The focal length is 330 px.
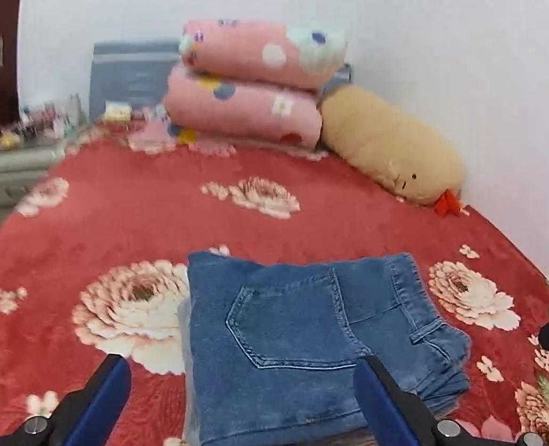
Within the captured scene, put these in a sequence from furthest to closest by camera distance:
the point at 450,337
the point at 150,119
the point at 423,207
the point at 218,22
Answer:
the point at 150,119
the point at 218,22
the point at 423,207
the point at 450,337

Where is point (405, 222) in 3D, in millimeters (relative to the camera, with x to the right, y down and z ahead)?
(329, -9, 782)

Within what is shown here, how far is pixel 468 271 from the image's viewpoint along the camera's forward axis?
61.4 centimetres

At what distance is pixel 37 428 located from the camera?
56 mm

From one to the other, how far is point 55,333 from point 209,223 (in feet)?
1.20

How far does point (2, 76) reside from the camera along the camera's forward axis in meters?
1.14

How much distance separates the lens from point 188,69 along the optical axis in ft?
3.44

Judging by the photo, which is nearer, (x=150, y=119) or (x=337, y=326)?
(x=337, y=326)

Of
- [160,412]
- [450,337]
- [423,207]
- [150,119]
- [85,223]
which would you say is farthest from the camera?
[150,119]

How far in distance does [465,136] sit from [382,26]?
2.431 feet

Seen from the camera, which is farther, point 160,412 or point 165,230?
point 165,230

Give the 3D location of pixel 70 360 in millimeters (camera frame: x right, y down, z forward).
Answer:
(-226, 147, 289)

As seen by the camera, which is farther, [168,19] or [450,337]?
[168,19]

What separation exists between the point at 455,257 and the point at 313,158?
641 millimetres

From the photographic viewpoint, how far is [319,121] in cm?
117.7

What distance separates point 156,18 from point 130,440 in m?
1.64

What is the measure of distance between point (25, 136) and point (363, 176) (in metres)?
1.38

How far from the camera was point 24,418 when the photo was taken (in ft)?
0.69

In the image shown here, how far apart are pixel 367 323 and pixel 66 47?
171.4 centimetres

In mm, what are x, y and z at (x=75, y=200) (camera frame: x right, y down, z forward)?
(-449, -66, 652)

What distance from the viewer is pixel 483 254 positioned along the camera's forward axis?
2.172 feet

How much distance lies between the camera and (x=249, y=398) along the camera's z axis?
0.23 meters

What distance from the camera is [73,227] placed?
0.55 meters
